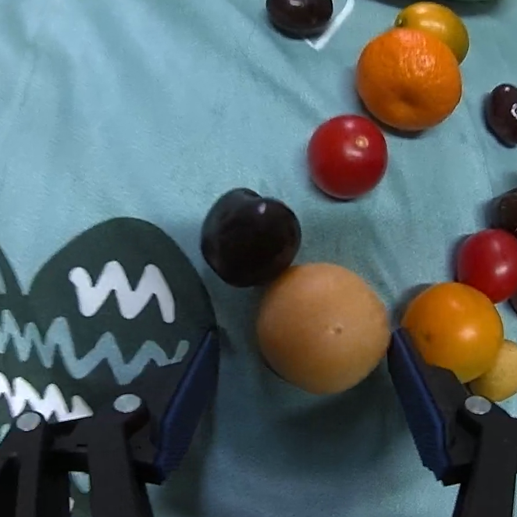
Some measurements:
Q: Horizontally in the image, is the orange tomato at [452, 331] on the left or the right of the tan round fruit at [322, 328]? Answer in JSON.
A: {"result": "right"}
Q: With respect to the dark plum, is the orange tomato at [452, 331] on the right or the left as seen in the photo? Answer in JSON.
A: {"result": "right"}
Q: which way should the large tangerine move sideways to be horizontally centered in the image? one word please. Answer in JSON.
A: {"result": "left"}
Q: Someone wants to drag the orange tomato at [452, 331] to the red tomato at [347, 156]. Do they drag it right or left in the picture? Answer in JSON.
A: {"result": "left"}
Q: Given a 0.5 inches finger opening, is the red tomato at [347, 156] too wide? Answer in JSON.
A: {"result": true}
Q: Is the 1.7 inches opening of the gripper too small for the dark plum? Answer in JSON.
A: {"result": false}
